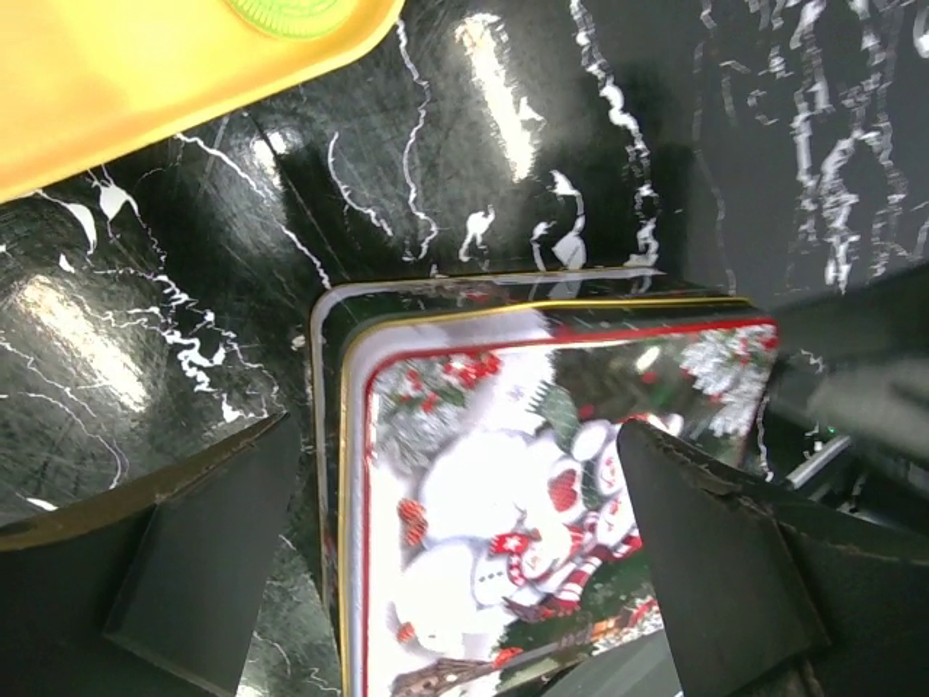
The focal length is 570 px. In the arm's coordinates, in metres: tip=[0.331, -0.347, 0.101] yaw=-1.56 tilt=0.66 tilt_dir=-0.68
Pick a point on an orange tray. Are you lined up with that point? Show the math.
Orange tray: pixel (105, 79)
Going straight down, the gripper lands at: (432, 400)
Error right in the image ≈ -0.071 m
Error up in the image ≈ 0.087 m
Image right, in the arm's axes = (cos(yaw), sin(yaw)) = (cos(-1.56), sin(-1.56)) = (0.011, -1.000)
Image up, in the arm's axes = (-sin(yaw), cos(yaw)) = (1.000, 0.011)
Move = error right · image right + error up · image up = -0.071 · (0.011, -1.000) + 0.087 · (1.000, 0.011) = (0.086, 0.072) m
Goal = tip + move = (0.331, -0.347) + (0.086, 0.072) = (0.417, -0.275) m
Length of the move = √(0.086² + 0.072²) = 0.112 m
Lined up (within 0.02 m)? 0.112 ≥ 0.02, so no
